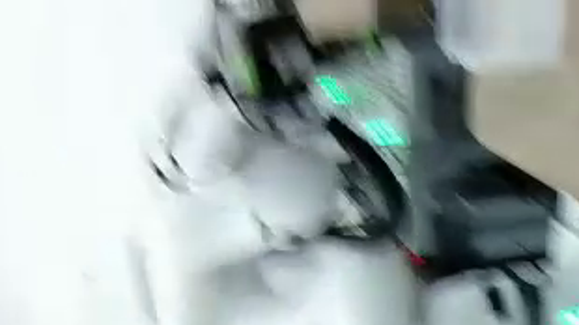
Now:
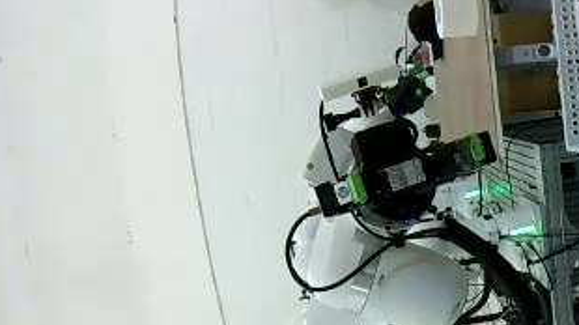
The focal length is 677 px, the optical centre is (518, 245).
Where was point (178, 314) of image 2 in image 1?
[33, 207]
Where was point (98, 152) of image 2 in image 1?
out of view
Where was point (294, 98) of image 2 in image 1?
out of view
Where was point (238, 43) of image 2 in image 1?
out of view
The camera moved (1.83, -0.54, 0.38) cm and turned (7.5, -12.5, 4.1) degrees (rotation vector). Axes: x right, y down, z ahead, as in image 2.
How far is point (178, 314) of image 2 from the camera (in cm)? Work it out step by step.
Same point in image 1: (33, 207)
Lens distortion: too large to triangulate
Depth by eye ≈ 419.4 cm
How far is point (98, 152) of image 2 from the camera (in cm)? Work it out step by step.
Same point in image 1: out of view, so can't triangulate
Depth by eye ≈ 379.6 cm
